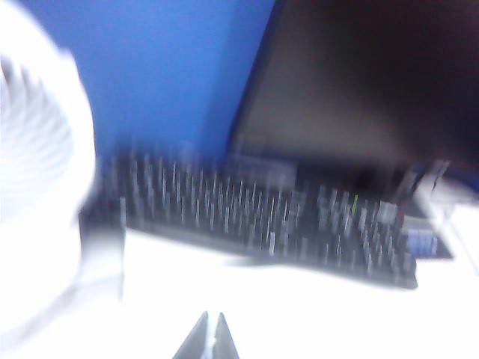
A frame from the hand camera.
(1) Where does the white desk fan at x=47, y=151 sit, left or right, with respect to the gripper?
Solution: Left.
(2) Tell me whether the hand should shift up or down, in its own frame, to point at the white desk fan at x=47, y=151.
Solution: Down.
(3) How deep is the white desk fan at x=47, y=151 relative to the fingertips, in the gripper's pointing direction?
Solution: About 16.0 cm.
